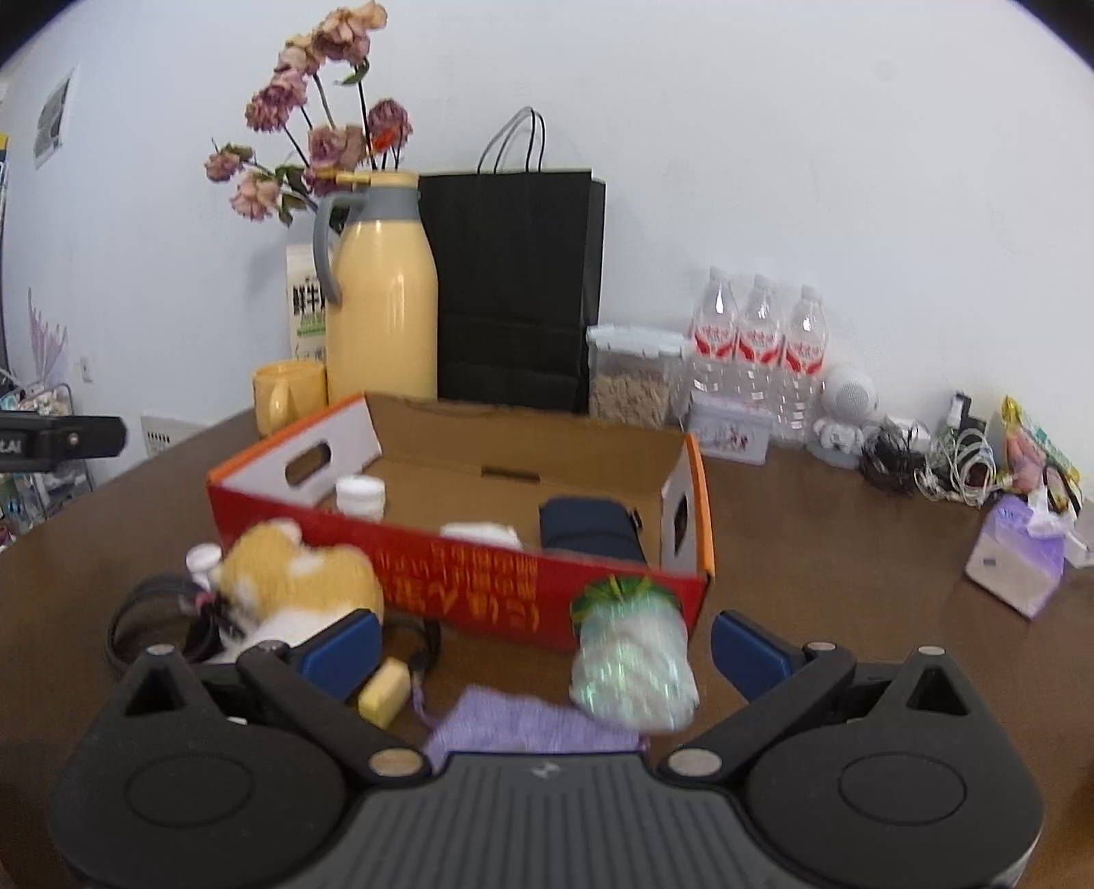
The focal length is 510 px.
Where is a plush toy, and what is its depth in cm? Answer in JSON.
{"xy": [295, 572], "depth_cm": 24.2}
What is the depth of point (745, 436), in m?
0.580
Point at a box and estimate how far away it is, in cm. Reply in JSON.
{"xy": [479, 582], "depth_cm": 27.1}
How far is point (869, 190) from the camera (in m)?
0.508
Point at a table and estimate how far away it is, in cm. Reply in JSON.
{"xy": [821, 548], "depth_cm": 41.5}
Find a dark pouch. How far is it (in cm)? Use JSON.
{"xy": [592, 527], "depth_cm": 35.7}
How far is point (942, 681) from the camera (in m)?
0.066
